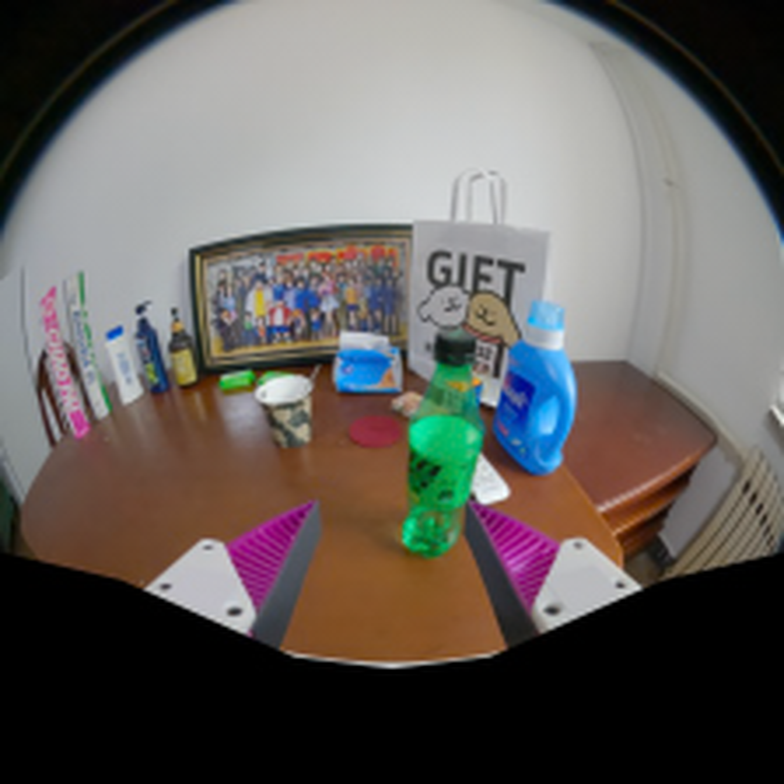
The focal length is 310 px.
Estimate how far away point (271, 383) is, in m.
0.494
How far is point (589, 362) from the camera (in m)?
0.993
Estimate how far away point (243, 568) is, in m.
0.085
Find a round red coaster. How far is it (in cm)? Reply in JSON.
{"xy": [369, 432], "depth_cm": 52.5}
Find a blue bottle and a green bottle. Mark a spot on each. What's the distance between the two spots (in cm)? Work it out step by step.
Blue bottle: pixel (533, 414), depth: about 41.1 cm
Green bottle: pixel (446, 428), depth: about 22.6 cm
Gap in the image plane: about 16.5 cm
Depth gap = 41.1 - 22.6 = 18.5 cm
Distance = sqrt(gap in the image plane^2 + depth gap^2) = sqrt(16.5^2 + 18.5^2) = 24.8 cm
